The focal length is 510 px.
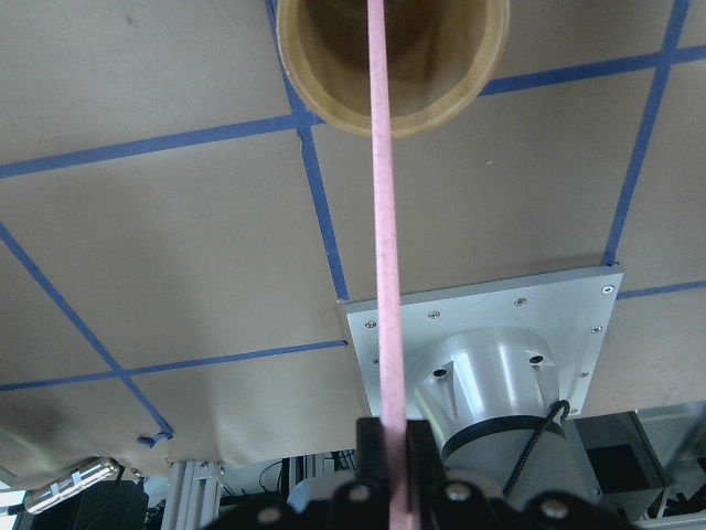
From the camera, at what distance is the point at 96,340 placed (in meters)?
0.487

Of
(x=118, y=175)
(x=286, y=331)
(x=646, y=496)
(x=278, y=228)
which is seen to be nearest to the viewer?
(x=118, y=175)

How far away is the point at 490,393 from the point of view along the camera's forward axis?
0.465m

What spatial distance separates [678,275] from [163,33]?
471mm

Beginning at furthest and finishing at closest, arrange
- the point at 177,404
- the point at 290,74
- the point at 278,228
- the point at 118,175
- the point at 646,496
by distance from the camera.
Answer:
the point at 646,496 > the point at 177,404 > the point at 278,228 > the point at 118,175 > the point at 290,74

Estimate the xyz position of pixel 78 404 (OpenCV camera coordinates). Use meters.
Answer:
(-0.303, 0.153, 0.561)

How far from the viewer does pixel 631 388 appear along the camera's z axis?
61.3 centimetres

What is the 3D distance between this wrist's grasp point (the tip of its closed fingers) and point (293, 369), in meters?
0.391

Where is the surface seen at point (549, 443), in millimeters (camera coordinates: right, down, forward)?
(169, 154, 445)

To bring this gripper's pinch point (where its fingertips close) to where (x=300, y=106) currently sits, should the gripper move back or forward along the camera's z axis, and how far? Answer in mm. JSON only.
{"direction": "forward", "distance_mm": 173}

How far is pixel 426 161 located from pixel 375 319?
0.547ft

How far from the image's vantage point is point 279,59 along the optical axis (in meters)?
0.314

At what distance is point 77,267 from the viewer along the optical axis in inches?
16.54

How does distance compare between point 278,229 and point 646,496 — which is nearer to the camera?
point 278,229

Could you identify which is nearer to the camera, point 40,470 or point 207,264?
point 207,264

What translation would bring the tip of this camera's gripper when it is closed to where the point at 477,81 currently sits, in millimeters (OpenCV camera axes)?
(33, -126, 30)

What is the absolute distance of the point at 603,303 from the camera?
47.9 centimetres

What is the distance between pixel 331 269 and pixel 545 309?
207 mm

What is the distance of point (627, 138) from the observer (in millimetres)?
365

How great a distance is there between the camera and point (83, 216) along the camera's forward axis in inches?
15.12

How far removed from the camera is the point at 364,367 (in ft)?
1.738

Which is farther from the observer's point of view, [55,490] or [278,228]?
[55,490]

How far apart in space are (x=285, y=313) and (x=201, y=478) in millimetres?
324

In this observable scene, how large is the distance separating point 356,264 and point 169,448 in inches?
15.34

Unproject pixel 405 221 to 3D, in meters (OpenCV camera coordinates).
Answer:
(0.040, -0.035, 0.407)

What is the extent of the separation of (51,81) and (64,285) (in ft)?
0.617

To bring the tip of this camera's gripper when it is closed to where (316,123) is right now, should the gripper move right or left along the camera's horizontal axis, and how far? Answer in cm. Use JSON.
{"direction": "left", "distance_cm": 3.8}
